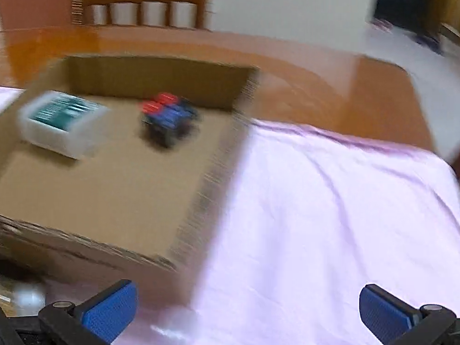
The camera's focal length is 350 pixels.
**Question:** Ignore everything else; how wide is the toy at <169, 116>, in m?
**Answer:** About 0.053 meters

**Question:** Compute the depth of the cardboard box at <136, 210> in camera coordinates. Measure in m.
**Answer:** About 0.284 meters

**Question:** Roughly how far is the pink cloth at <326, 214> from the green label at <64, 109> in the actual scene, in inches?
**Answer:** About 10.8 inches

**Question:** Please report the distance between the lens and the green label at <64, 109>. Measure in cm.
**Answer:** About 29.8 centimeters

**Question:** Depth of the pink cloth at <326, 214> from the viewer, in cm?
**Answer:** About 31.1 centimeters

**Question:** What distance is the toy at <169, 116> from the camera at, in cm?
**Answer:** About 32.5 centimeters

